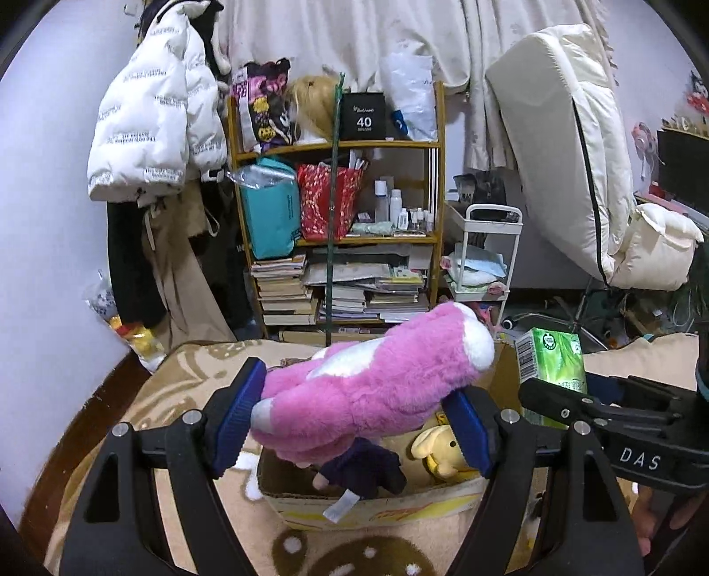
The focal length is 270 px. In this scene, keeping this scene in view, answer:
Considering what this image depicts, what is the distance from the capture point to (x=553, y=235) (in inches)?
28.01

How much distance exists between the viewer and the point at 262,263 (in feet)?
3.031

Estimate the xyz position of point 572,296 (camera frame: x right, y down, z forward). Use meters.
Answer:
(1.275, 0.043, 1.193)

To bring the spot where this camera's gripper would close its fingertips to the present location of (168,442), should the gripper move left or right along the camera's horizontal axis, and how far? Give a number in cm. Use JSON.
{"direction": "left", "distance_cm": 5.3}

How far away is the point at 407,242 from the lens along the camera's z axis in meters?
0.914

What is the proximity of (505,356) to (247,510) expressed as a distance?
32.4 centimetres

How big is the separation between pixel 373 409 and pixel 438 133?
88.2 cm

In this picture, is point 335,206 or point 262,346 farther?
point 335,206

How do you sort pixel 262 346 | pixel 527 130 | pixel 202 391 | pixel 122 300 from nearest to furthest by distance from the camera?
pixel 202 391, pixel 262 346, pixel 527 130, pixel 122 300

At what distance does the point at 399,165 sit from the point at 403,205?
0.175 m

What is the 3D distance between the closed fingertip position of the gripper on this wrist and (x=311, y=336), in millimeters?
966

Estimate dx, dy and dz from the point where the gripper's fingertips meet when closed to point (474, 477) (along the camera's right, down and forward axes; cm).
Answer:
(8.2, 9.0, 0.5)

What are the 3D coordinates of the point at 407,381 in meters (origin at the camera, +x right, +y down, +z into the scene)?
(0.019, 0.030, 0.085)

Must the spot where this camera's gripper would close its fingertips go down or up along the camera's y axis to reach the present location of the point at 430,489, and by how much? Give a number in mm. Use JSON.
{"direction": "down", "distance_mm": 92}

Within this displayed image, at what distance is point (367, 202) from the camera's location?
1.015 m

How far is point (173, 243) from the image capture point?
79.5 cm

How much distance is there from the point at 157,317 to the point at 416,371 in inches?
40.10

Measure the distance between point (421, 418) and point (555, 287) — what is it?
1582mm

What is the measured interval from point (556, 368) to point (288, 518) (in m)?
0.224

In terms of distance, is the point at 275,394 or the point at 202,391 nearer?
the point at 275,394

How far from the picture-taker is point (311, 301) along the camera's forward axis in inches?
40.23

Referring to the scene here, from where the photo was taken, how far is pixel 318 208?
2.810 ft

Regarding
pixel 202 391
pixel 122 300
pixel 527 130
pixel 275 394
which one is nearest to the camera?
pixel 275 394

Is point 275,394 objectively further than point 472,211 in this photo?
No

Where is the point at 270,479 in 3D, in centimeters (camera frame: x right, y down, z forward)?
(-5.6, 13.2, 15.0)

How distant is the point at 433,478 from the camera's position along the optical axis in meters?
0.225

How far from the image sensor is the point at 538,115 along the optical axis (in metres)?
0.528
